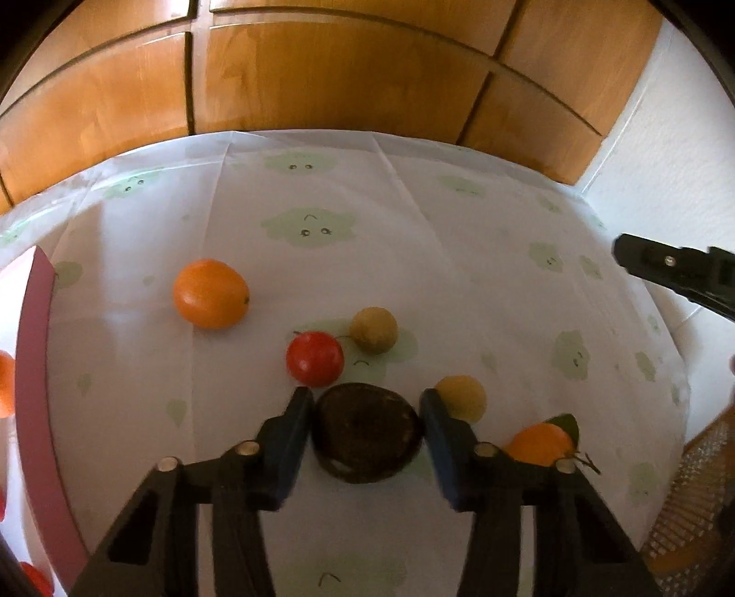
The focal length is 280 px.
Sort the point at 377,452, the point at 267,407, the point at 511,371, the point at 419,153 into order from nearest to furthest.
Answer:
the point at 377,452, the point at 267,407, the point at 511,371, the point at 419,153

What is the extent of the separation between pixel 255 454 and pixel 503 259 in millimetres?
232

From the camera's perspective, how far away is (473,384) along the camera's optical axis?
0.421 feet

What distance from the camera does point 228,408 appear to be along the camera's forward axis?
4.41 inches

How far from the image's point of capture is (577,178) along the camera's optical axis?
0.45 meters

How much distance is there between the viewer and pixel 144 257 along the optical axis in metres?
0.14

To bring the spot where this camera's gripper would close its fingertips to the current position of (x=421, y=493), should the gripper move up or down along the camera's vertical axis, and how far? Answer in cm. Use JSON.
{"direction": "down", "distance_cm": 4.5}

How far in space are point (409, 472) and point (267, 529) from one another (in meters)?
0.07

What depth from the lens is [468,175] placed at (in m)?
0.30

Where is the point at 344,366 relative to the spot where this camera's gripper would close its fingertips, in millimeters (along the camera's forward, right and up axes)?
(8, -10, 12)

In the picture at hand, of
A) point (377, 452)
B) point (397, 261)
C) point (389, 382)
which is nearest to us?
point (377, 452)

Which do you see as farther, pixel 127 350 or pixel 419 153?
pixel 419 153

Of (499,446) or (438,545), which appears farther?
(499,446)

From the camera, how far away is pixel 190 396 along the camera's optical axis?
109mm

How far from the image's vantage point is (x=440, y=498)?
0.364 ft

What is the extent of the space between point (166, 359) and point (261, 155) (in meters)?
0.21

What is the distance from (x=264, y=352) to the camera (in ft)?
0.43

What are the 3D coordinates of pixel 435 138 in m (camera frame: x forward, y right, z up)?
(0.346, 0.104, 0.269)

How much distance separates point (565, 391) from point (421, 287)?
132 millimetres

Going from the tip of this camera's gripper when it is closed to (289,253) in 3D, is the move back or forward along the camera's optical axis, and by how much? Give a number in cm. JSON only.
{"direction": "forward", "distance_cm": 3.8}

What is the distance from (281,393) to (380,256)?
0.11m

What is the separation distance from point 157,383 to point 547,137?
621 mm

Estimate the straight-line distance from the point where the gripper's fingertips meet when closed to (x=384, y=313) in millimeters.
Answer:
40

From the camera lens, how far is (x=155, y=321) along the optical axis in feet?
0.40

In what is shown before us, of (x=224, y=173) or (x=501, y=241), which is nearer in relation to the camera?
(x=224, y=173)

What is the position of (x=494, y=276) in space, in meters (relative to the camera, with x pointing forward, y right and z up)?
(0.204, 0.101, 0.035)

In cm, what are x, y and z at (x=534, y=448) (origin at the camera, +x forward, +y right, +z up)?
(10.6, 8.0, -6.1)
